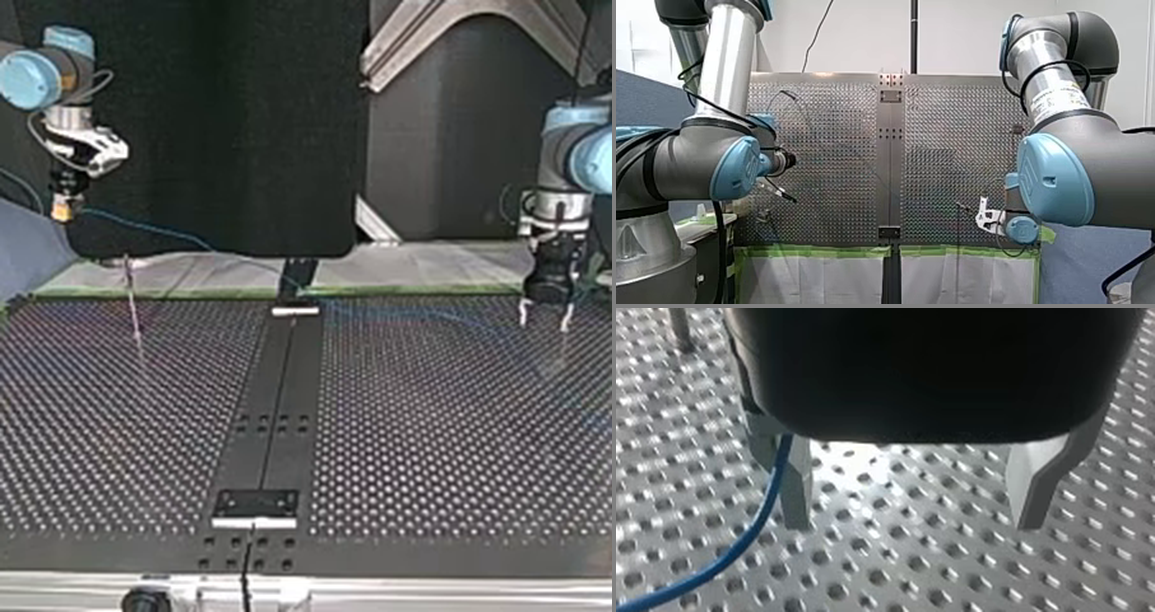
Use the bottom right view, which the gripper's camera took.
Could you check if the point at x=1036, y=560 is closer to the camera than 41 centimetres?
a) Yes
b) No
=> a
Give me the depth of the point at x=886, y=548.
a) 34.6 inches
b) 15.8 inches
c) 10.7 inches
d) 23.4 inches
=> c
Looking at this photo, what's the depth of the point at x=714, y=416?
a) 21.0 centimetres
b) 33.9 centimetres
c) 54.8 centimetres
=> b
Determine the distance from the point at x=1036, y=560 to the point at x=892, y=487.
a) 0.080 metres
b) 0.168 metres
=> a
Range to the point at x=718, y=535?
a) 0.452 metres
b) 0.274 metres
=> b
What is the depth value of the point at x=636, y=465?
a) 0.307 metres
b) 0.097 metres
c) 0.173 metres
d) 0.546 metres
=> a
